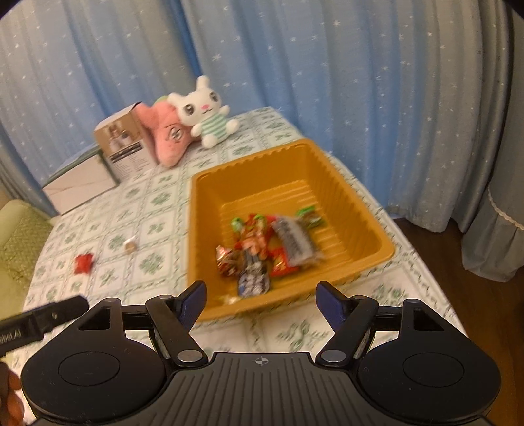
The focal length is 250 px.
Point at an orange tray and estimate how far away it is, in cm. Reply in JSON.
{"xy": [357, 203], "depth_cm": 26.6}
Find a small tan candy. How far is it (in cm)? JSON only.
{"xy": [130, 244], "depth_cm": 41.0}
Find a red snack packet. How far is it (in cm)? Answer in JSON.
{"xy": [84, 262], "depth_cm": 39.5}
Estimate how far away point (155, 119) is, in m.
0.573
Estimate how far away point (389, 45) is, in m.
0.585
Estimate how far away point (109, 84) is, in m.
0.711
